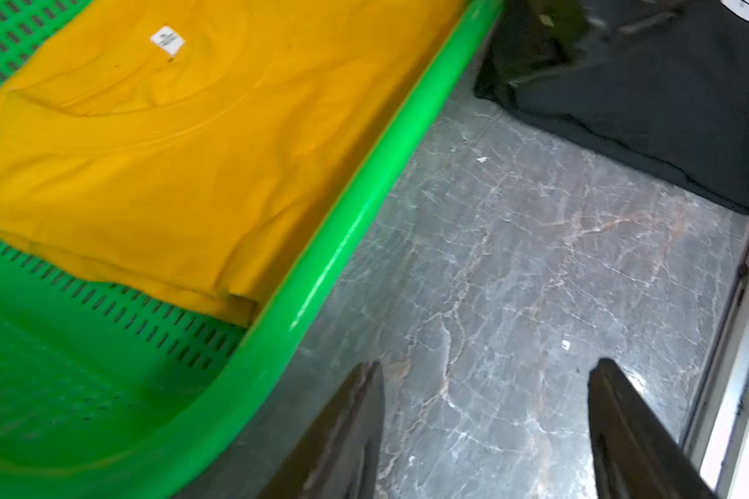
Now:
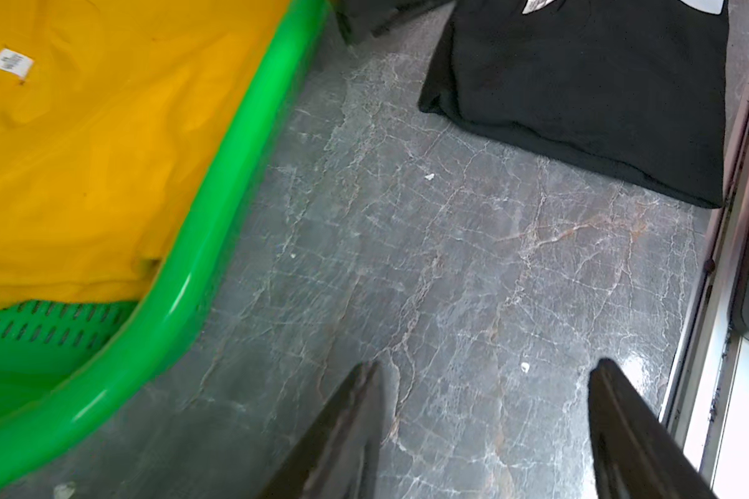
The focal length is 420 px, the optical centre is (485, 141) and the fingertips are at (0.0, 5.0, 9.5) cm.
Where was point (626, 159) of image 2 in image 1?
[670, 160]
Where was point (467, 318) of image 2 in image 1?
[513, 294]
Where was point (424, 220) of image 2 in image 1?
[476, 199]
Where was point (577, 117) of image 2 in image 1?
[626, 116]
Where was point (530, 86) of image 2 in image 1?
[585, 82]
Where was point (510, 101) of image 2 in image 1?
[565, 94]
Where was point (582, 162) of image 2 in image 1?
[627, 160]
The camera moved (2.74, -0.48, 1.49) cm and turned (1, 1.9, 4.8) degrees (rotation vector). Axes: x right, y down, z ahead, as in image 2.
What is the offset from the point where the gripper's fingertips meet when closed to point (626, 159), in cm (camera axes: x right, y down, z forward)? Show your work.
Same point in image 1: (670, 160)
Lens distortion: small
With the camera's turn undone = (670, 160) rotated by (-1, -1.9, -4.8) degrees = (655, 152)
Shift in x = 655 − 626 = 29 px
Pixels from centre = 655 − 485 = 170 px
Depth = (focal length × move right − pixels from centre × move ahead) ÷ shift = (420 × 2.74 − 170 × 1.49) ÷ 29 = (1150.8 − 253.3) ÷ 29 = 897.5 ÷ 29 = 30.9 cm
Right of the camera = (x − centre x) × depth ÷ focal length = (626 − 485) × 30.9 ÷ 420 = 10.4 cm
Down from the camera = (y − centre y) × depth ÷ focal length = (159 − 141) × 30.9 ÷ 420 = 1.3 cm
From the fingertips = (right, down, depth) − fingertips = (10.4, 1.3, 30.9) − (0.0, 5.0, 9.5) = (10.4, -3.7, 21.4) cm
Between the fingers? no
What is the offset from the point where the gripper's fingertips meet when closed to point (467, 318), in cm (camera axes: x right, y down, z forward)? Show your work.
Same point in image 1: (513, 294)
Lens distortion: small
With the camera's turn undone = (513, 294) rotated by (-1, -1.9, -4.8) degrees = (512, 300)
Shift in x = 512 − 467 = 45 px
Pixels from centre = 512 − 485 = 27 px
Depth = (focal length × move right − pixels from centre × move ahead) ÷ shift = (420 × 2.74 − 27 × 1.49) ÷ 45 = (1150.8 − 40.23) ÷ 45 = 1110.57 ÷ 45 = 24.7 cm
Right of the camera ≈ -1.0 cm
Down from the camera ≈ 9.7 cm
From the fingertips = (right, down, depth) − fingertips = (-1.0, 9.7, 24.7) − (0.0, 5.0, 9.5) = (-1.0, 4.7, 15.2) cm
Between the fingers? no
